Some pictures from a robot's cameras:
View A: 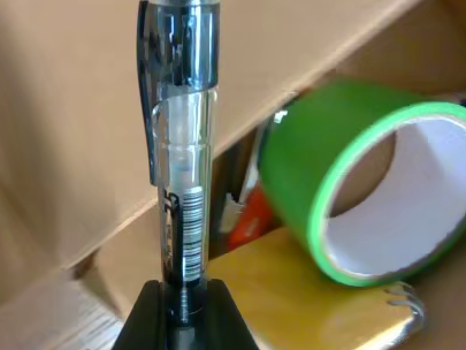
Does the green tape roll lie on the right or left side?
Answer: right
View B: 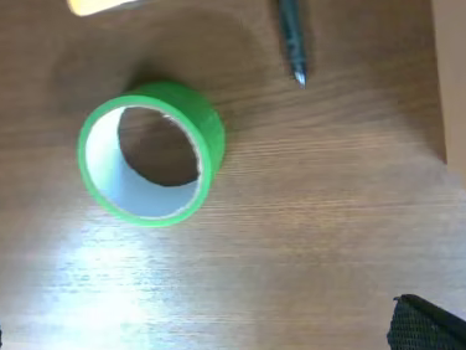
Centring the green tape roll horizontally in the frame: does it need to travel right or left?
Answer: right
